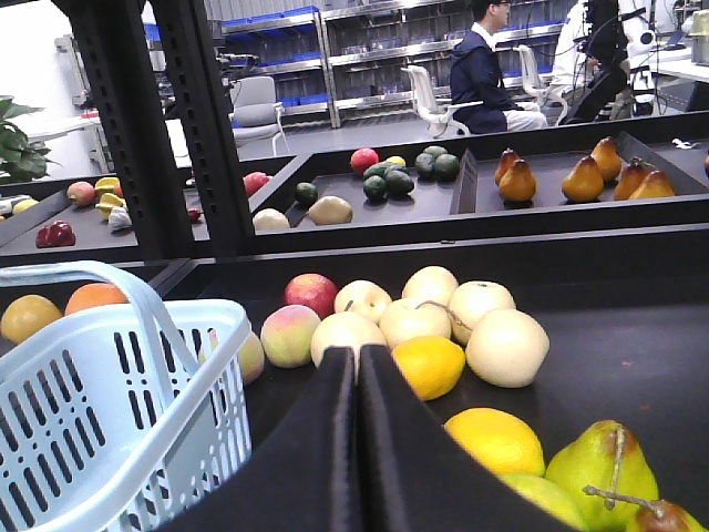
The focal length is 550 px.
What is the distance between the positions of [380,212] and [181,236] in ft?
1.487

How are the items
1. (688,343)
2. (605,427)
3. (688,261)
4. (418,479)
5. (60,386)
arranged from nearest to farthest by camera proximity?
(418,479)
(605,427)
(60,386)
(688,343)
(688,261)

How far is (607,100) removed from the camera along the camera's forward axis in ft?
7.644

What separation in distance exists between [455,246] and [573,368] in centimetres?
25.5

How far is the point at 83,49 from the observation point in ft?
2.685

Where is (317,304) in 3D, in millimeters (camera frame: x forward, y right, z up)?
(734, -47, -75)

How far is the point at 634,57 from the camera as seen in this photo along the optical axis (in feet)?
6.776

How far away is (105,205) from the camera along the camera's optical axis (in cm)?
148.4

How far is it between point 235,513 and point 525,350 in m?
0.529

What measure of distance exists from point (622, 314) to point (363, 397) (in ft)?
2.247

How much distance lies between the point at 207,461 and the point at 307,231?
0.554 meters

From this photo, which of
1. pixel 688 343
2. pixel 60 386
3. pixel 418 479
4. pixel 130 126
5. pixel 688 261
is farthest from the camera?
pixel 130 126

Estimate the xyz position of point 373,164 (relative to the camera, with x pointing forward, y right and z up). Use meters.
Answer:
(1.533, 0.059, 0.235)

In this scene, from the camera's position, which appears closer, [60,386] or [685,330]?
[60,386]

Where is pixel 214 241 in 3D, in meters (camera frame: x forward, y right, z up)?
(0.897, -0.226, 0.012)

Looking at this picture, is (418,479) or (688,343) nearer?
(418,479)

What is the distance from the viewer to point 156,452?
1.105 ft

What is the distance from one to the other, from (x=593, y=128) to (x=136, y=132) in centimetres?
116.3

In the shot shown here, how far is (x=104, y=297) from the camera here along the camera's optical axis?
2.555 ft

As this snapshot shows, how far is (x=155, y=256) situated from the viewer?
935 mm

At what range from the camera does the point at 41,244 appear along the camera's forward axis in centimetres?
124.2

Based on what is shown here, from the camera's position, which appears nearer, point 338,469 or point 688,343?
point 338,469

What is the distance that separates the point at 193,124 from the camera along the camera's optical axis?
829 mm
